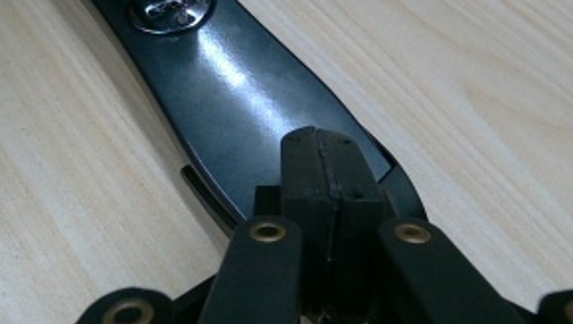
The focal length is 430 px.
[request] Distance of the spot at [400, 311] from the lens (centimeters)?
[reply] about 6 centimeters
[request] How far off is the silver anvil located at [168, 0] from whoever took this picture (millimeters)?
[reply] about 132 millimeters
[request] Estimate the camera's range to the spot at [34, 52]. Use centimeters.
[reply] about 14 centimeters
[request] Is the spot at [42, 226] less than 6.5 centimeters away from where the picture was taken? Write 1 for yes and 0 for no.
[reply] 0
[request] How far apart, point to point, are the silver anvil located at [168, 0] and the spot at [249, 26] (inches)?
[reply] about 1 inch
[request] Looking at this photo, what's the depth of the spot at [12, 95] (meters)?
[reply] about 0.13 meters
